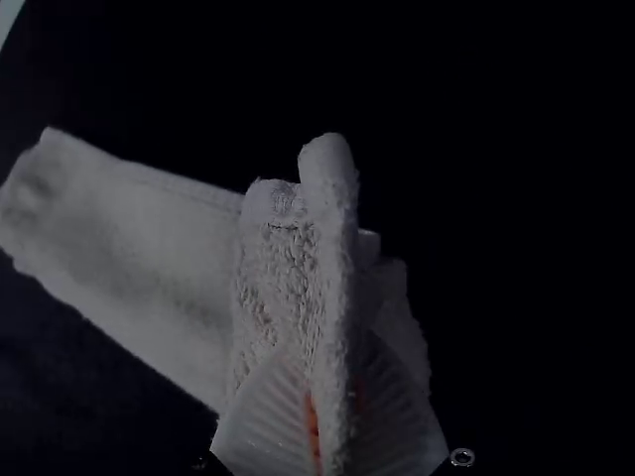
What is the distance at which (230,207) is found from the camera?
0.287 meters

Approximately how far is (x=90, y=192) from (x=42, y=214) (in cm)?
4.7

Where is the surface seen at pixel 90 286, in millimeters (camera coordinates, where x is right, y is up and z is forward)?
(-145, -23, 312)

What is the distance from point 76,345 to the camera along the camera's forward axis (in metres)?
0.330

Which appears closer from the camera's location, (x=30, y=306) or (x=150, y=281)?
(x=150, y=281)

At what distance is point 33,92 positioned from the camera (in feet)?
1.398

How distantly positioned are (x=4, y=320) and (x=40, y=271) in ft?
0.338

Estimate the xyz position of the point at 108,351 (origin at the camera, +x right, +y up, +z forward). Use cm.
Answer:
(-13.4, -6.4, 31.1)

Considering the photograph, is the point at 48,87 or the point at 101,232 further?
the point at 48,87

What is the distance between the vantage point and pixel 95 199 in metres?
0.316

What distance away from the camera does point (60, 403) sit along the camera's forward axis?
0.335 meters

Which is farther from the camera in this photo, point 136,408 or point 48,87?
point 48,87

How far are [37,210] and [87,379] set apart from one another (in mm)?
120

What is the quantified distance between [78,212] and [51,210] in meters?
0.027

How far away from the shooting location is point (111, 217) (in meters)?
0.307

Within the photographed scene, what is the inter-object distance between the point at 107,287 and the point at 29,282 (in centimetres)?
12.2

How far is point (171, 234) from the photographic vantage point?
11.55 inches

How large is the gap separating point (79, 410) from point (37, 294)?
9.9cm

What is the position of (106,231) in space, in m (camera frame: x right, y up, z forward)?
(-0.132, 0.010, 0.309)

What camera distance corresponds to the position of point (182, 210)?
0.973 ft

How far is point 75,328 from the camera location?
0.332m
